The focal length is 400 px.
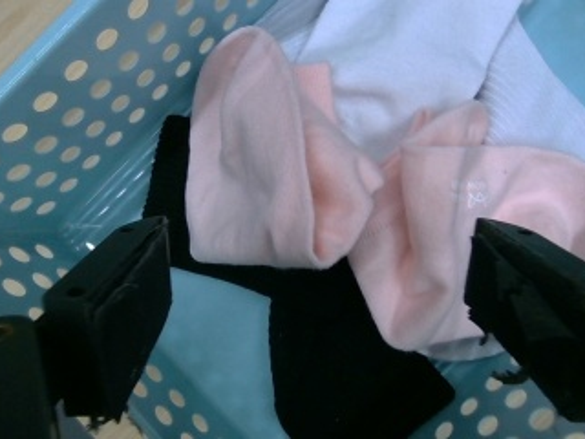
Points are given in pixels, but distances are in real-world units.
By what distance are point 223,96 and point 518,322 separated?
0.403ft

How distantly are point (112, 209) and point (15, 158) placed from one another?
2.37 inches

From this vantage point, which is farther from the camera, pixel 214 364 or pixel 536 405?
pixel 214 364

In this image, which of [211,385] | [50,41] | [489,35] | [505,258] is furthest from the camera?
[211,385]

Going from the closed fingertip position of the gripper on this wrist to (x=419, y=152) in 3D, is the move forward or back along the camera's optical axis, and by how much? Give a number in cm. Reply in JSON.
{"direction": "forward", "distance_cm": 1.8}

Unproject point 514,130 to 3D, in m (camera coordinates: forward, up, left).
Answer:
(0.175, 0.039, -0.097)

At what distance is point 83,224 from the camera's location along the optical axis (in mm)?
198

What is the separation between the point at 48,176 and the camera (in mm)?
163

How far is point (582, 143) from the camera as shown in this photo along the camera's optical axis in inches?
7.25

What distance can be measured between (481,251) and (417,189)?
0.05 meters

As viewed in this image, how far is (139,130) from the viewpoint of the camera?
188 millimetres

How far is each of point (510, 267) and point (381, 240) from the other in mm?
66

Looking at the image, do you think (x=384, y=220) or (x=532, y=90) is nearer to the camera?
(x=384, y=220)

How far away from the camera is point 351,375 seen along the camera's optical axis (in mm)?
183

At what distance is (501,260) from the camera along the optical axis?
0.276ft

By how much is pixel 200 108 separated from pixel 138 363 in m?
0.12

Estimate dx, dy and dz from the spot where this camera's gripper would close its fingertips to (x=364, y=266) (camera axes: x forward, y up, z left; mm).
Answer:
(33, -10, -19)

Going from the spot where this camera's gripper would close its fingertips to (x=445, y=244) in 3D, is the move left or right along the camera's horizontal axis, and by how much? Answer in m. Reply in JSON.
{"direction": "right", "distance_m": 0.044}

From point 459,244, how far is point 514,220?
45 millimetres

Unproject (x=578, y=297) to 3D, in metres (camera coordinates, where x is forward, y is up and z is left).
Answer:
(0.067, -0.013, -0.048)

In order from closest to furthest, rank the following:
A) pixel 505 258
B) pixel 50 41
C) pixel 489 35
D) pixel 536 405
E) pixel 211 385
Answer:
pixel 505 258, pixel 50 41, pixel 536 405, pixel 489 35, pixel 211 385

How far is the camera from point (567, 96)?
18.4 cm

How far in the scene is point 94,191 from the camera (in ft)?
0.64

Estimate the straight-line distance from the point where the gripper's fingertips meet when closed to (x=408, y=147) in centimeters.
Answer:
4.9

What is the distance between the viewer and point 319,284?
0.18 meters

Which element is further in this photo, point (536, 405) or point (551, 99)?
point (551, 99)

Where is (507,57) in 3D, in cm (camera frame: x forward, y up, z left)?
(17.6, 7.1, -9.4)
